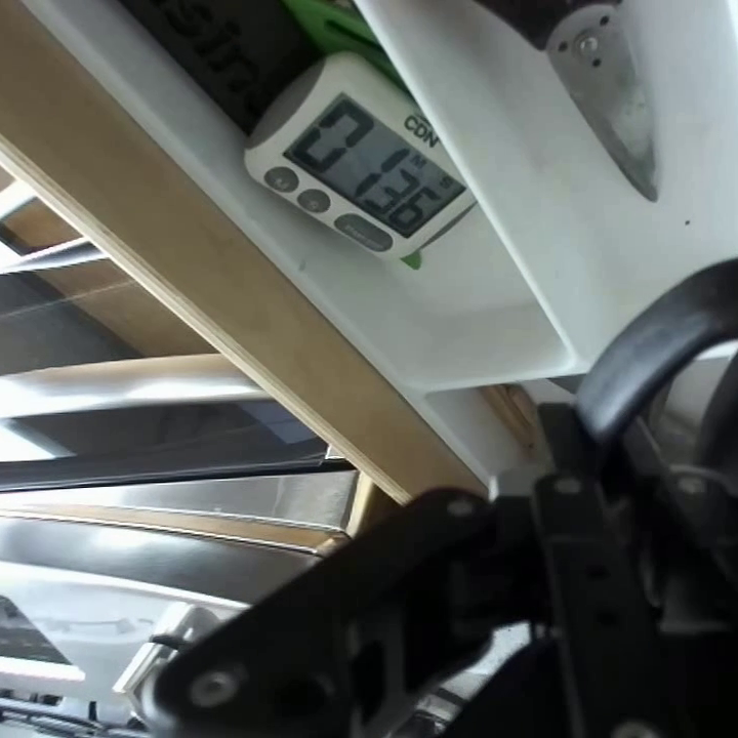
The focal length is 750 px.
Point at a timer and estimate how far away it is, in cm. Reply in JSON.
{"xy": [344, 147], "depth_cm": 27.3}
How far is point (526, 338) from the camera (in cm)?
34.4
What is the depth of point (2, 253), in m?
0.980
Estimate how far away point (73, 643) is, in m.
0.508
